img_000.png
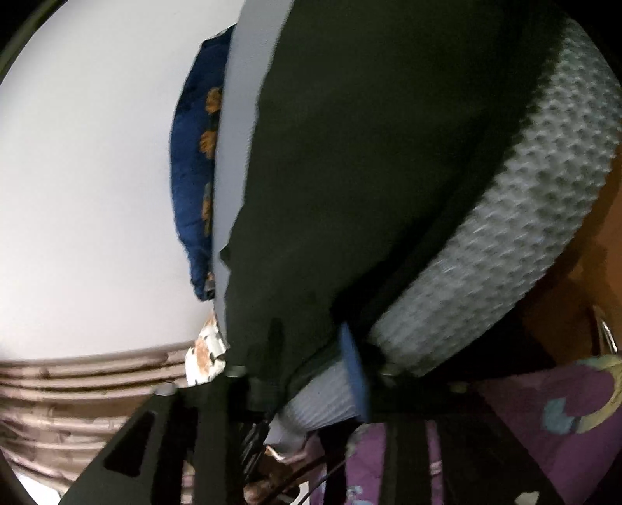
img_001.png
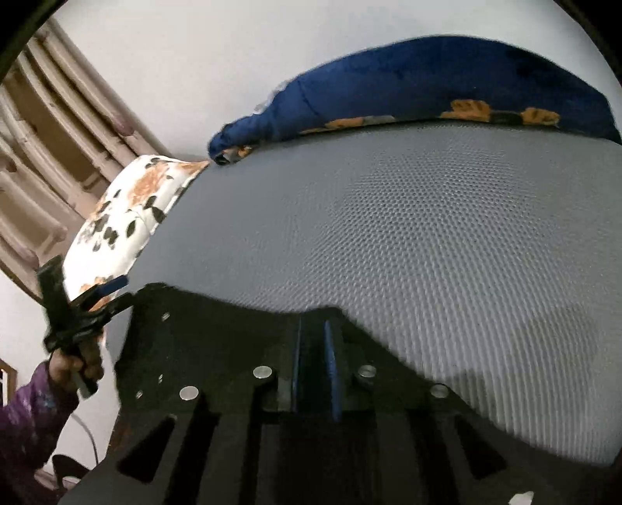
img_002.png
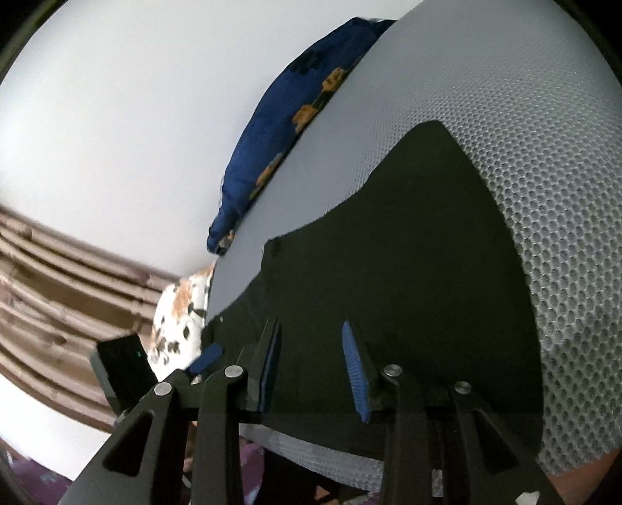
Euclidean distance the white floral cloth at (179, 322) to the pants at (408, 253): 0.924 meters
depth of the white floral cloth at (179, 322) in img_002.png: 0.826 meters
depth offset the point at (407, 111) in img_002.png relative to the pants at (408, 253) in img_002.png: 0.038 meters
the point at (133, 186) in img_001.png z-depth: 0.618 meters
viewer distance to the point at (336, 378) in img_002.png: 0.154 meters
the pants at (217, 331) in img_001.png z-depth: 0.200 meters
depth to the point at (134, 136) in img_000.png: 0.407 meters
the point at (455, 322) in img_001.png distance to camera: 0.123 meters
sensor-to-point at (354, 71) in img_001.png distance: 0.240 meters
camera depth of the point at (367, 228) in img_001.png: 0.201 meters
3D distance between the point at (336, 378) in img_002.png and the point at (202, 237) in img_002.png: 0.919 meters
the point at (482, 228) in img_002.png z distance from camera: 0.104 meters
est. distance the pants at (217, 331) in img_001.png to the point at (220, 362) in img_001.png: 0.034 meters
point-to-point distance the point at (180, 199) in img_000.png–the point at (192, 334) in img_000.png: 0.910 meters
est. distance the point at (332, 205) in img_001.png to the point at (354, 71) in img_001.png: 0.199 meters
